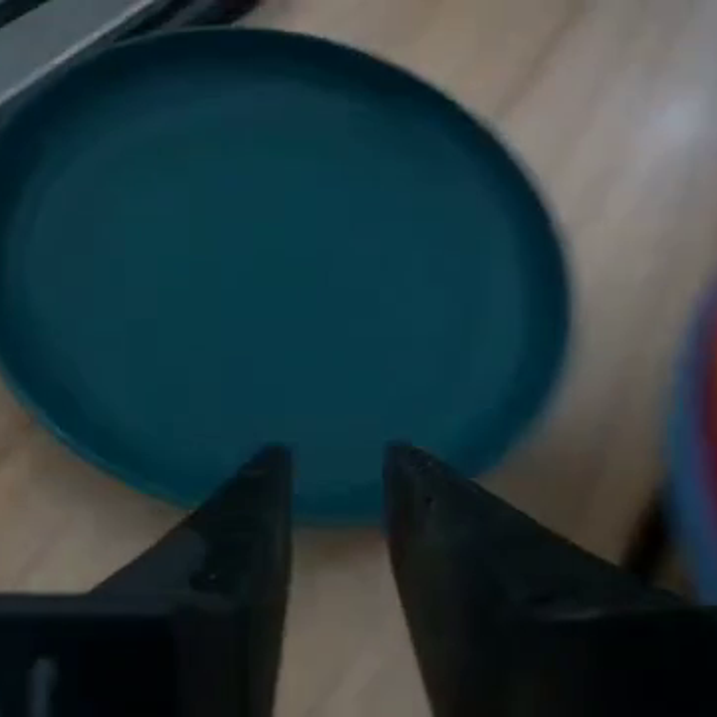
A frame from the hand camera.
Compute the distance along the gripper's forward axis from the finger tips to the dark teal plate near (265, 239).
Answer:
The dark teal plate is 12.1 centimetres ahead.
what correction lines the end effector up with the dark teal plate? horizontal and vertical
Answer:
About 1.8 centimetres left and 2.1 centimetres up.
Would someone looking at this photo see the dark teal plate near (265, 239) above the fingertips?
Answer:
Yes.
